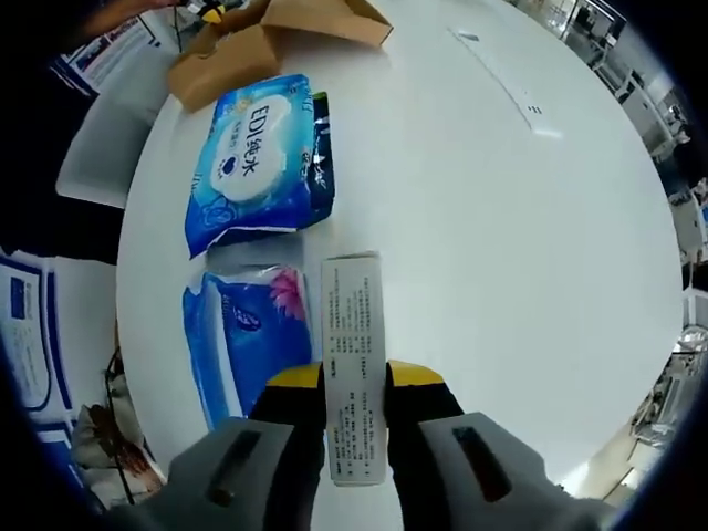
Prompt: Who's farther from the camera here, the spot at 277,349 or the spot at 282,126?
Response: The spot at 282,126.

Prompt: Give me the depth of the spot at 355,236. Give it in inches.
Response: ~6.8 inches.

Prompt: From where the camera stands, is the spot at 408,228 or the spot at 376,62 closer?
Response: The spot at 408,228.

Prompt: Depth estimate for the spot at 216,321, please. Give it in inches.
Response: ~4.7 inches.

